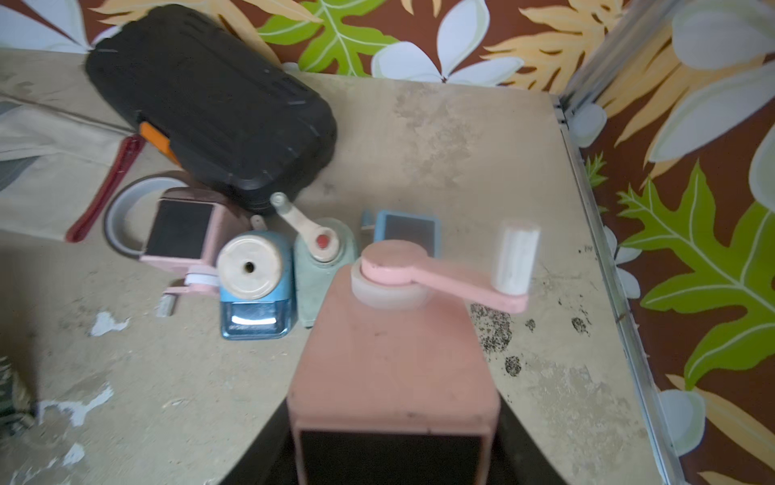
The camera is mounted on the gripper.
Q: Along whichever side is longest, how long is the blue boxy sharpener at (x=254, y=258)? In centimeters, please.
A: Roughly 8.3 cm at its longest.
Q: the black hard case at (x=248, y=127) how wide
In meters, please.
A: I'd put it at 0.138 m.
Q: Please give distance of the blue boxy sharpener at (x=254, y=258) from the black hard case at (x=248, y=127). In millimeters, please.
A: It's about 132 mm.
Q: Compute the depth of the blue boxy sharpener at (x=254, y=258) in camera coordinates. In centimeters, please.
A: Looks like 21.4 cm.
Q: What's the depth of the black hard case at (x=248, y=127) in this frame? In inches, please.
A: Its depth is about 10.5 in.
